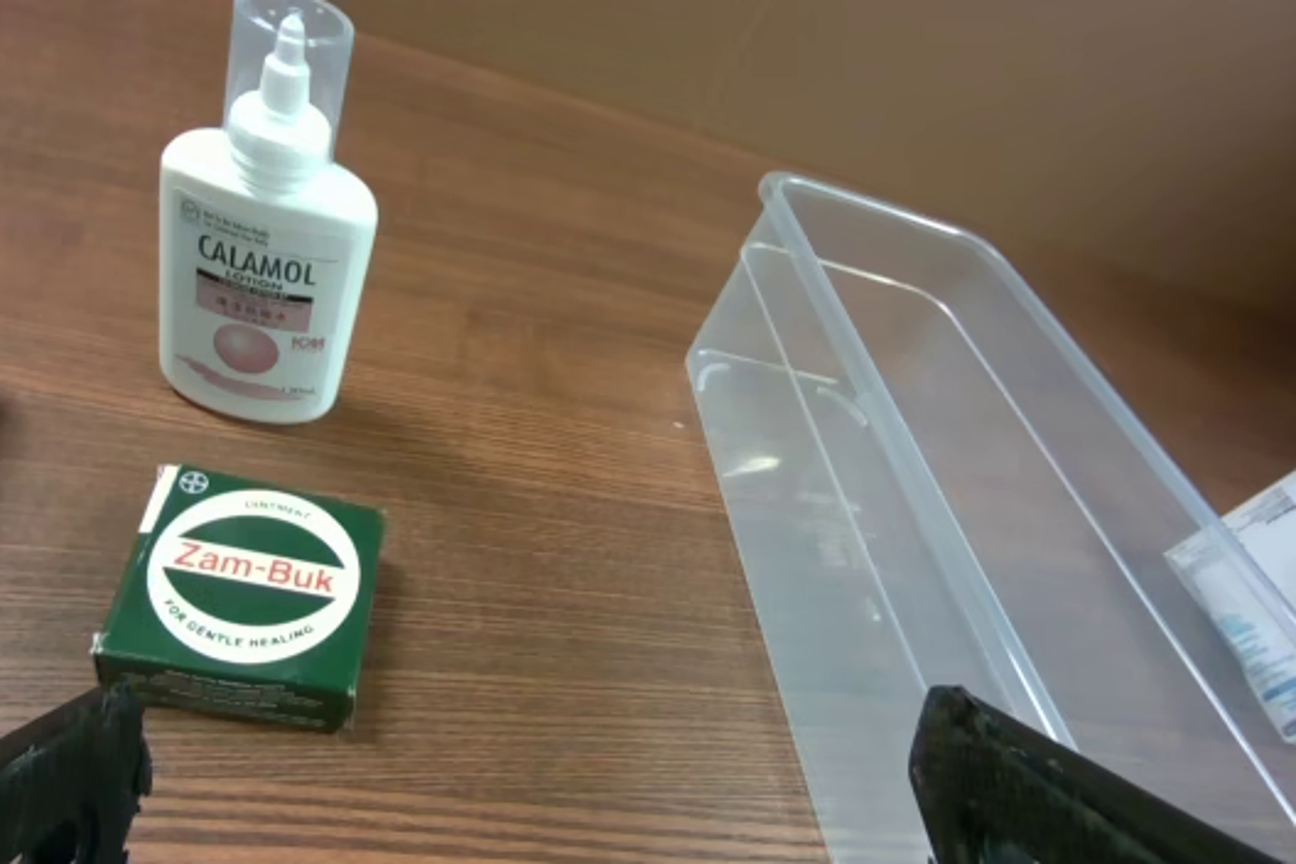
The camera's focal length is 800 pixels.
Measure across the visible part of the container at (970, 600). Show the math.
True span ≈ 15.8 cm
Opposite edges: (757, 606), (1186, 481)
Span in pixels = √((1186 − 757)² + (606 − 481)²) = 447 px
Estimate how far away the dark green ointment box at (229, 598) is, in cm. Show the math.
True span ≈ 6.4 cm
Opposite edges: (127, 574), (366, 630)
Span in pixels = √((366 − 127)² + (630 − 574)²) = 245 px
Distance from the camera = focal length × true span ÷ span in pixels = 800 × 6.4 ÷ 245 = 20.9 cm
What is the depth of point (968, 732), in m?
0.084
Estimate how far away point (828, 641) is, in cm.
26.1
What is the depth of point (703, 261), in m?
0.483
